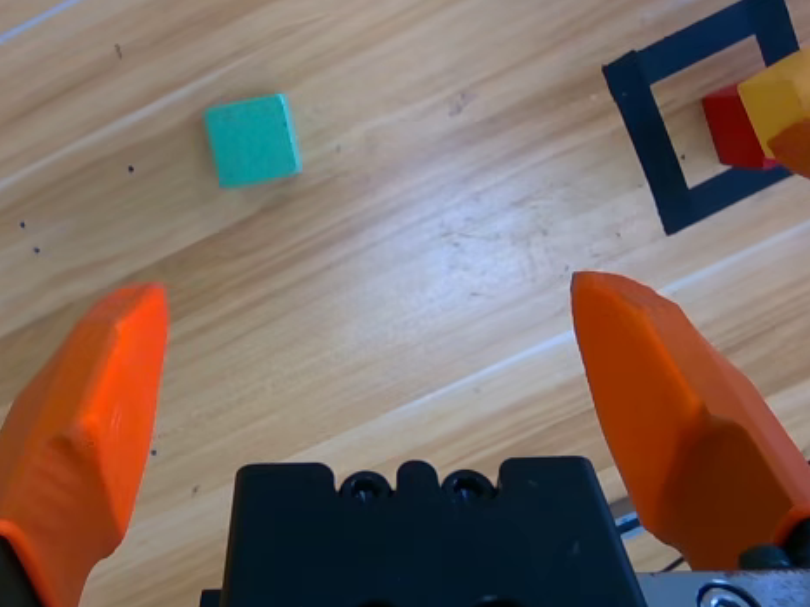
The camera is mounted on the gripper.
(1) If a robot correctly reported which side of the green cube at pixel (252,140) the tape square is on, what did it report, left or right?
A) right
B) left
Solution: A
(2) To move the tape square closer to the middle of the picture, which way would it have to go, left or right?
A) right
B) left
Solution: B
